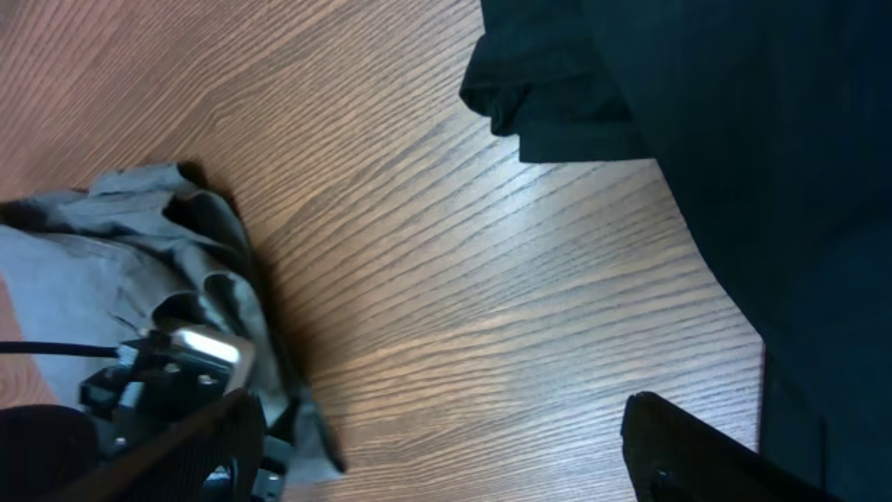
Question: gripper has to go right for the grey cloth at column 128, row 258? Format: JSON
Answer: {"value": false}

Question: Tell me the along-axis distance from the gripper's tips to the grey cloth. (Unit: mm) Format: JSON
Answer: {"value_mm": 198}

